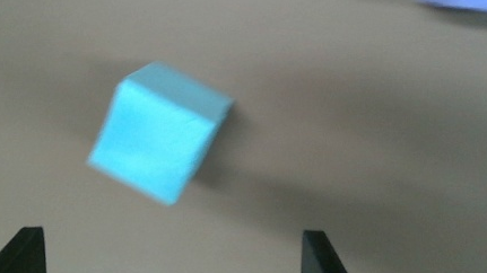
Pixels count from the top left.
Determine if the blue block at 164,119 is positioned left of the end effector. Answer: yes
how much further does the gripper need to advance to be level with the blue block at 164,119 Answer: 9.8 cm
